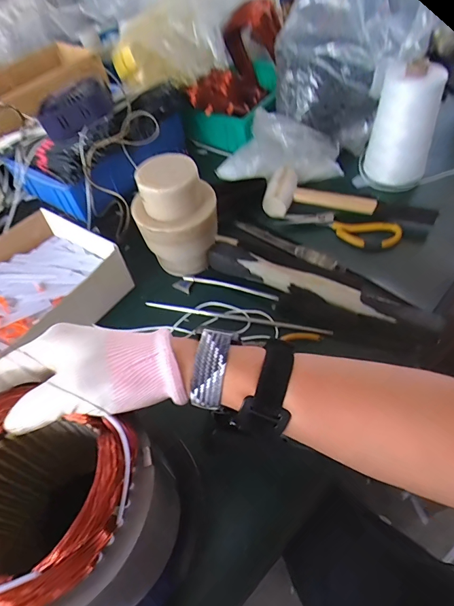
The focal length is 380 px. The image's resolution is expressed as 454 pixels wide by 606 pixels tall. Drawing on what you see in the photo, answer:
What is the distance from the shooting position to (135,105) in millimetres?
699

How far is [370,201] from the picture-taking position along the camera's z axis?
0.597 m

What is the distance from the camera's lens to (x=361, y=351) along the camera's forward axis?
474mm

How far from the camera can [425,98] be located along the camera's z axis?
57.1 cm

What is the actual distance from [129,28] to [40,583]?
3.045ft

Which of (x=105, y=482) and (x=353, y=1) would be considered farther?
(x=353, y=1)

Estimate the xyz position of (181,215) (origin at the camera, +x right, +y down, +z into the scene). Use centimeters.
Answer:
(-5.7, -11.1, 48.8)

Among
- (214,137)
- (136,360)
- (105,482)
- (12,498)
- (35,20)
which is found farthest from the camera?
(35,20)

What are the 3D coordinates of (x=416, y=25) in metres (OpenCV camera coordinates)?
(0.296, -0.432, 0.600)

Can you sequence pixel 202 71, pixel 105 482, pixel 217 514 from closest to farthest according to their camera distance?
pixel 105 482 < pixel 217 514 < pixel 202 71

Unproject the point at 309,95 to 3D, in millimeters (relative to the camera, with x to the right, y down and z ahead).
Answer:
(139, -348, 649)

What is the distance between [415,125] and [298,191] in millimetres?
198

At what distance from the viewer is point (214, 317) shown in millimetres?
522

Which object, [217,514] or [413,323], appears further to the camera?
[413,323]

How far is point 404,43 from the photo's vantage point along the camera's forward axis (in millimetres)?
596

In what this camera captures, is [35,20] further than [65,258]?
Yes

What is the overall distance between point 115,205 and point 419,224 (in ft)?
1.676

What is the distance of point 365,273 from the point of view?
21.17 inches

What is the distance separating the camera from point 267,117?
644mm

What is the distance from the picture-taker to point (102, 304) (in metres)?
0.541

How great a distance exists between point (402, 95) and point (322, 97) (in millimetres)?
127

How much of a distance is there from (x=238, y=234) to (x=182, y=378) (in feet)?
1.269

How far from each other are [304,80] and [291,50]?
5.4 centimetres
